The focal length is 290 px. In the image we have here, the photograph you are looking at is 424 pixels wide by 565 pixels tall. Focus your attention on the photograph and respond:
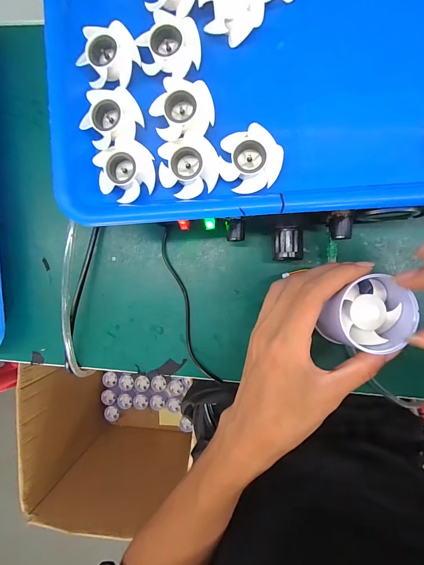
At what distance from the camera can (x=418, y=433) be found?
14.66 inches

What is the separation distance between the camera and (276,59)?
0.718ft

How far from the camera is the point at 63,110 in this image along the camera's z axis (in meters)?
0.21

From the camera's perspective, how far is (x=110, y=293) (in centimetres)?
30.2

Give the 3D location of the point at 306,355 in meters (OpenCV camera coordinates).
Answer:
(0.061, 0.047, 0.188)

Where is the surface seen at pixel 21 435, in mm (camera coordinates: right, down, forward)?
(-428, 344, 658)

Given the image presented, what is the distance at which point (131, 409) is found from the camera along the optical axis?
3.356ft

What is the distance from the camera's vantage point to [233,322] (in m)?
0.30

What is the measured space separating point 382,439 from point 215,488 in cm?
24.6

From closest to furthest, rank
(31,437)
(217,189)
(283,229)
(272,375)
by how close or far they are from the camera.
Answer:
1. (272,375)
2. (217,189)
3. (283,229)
4. (31,437)

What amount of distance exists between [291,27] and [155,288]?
0.24m

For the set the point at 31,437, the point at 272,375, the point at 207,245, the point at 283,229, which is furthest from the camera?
the point at 31,437

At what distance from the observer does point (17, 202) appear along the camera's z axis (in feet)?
0.98

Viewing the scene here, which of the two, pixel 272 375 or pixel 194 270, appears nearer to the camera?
pixel 272 375

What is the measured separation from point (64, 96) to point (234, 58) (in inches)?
5.09

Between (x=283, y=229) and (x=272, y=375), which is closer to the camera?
(x=272, y=375)

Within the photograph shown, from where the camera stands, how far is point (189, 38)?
0.21 m

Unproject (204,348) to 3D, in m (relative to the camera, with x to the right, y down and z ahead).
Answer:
(-0.008, 0.067, 0.296)

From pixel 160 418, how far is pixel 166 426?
0.04 metres

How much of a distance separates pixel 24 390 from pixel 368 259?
2.433ft

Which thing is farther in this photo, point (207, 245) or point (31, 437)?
point (31, 437)

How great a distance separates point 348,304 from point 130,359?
21.6cm

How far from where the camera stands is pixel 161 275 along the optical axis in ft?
0.97
